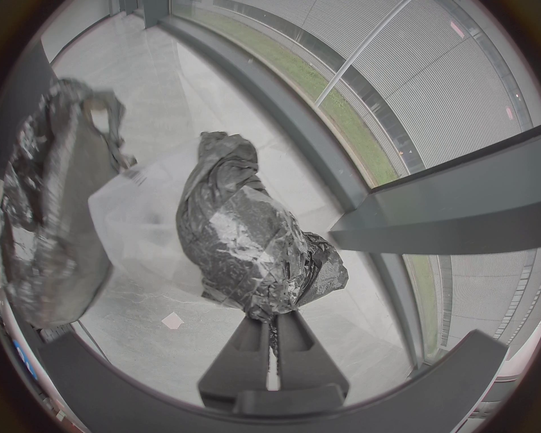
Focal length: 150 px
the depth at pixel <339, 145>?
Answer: 12.9 inches
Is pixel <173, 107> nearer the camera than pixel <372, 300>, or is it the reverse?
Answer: pixel <173, 107>
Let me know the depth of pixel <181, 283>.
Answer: 10.0 inches
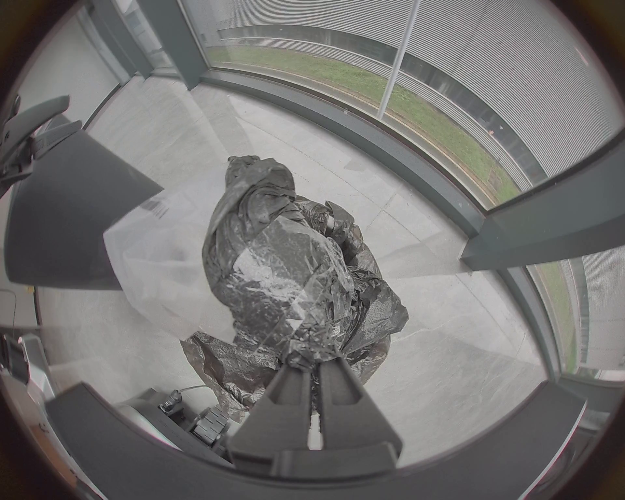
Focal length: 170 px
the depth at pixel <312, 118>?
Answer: 17.6 inches
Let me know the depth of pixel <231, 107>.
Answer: 19.5 inches
